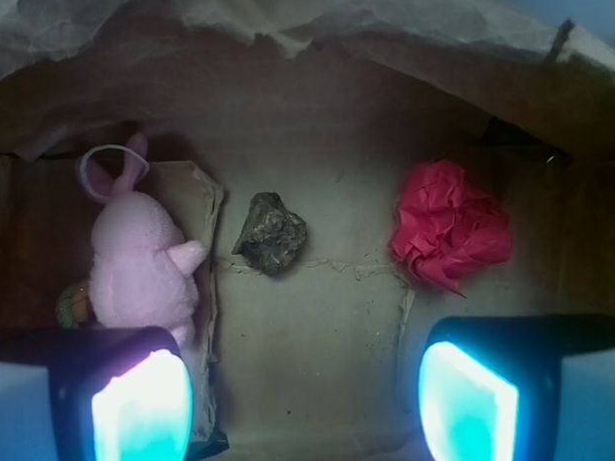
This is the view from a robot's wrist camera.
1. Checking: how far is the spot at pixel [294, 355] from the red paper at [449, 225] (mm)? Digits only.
106
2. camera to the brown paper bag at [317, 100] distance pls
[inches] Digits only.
6.3
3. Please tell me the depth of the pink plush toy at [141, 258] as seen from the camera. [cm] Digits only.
13.0
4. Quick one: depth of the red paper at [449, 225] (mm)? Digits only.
137
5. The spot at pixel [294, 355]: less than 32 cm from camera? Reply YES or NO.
YES
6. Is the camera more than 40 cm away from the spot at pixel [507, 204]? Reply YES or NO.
NO
